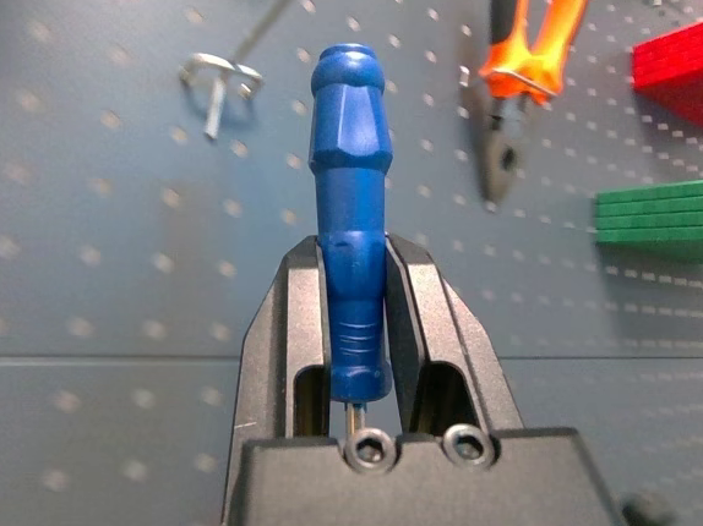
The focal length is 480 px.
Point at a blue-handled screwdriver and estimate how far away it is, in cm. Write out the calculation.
Location: (350, 188)
Endpoints: (351, 43), (351, 403)
Size in the image = 403 - 43 = 360 px
Actual size ~ 8.8 cm
Distance = focal length * actual size / size in the image = 480 * 8.8 / 360 = 11.7 cm
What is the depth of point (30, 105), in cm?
15.2
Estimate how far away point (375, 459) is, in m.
0.06
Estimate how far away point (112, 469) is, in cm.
15.6
